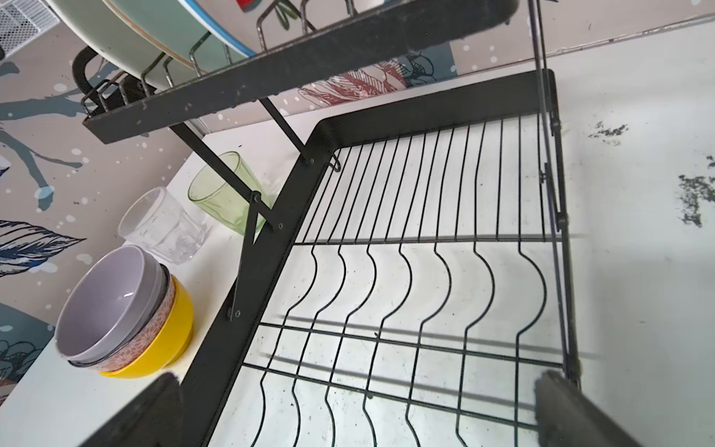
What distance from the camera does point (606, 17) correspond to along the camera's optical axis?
1.357ft

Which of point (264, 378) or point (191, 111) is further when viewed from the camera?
point (264, 378)

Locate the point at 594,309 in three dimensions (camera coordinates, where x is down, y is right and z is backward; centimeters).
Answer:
(5.7, 17.2, -26.3)

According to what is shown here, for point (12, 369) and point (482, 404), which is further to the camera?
point (12, 369)

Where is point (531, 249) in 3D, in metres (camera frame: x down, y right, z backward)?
(0.019, 0.148, -0.304)

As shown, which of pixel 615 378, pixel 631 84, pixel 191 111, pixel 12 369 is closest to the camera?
pixel 191 111

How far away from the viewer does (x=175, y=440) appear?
9.7cm

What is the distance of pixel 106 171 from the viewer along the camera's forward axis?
71.6cm

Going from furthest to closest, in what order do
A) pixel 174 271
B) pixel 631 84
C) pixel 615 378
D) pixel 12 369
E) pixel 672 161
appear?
pixel 12 369
pixel 174 271
pixel 631 84
pixel 672 161
pixel 615 378

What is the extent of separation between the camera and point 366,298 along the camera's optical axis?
0.34 metres

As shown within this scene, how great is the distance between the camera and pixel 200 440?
31.8 centimetres

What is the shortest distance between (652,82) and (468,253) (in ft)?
0.84

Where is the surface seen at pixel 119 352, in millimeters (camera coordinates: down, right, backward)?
(116, -232, -360)

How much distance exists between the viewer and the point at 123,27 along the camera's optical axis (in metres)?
0.18

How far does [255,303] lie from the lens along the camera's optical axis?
0.37 meters

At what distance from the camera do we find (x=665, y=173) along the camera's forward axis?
29.1cm

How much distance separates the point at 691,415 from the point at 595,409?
204mm

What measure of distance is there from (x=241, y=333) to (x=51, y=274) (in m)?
0.53

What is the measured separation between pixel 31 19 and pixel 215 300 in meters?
0.54

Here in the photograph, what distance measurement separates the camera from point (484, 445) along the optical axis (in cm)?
24.6

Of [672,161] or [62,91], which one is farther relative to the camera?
[62,91]

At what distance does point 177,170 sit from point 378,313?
70.2cm

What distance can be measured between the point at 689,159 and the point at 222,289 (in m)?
0.50
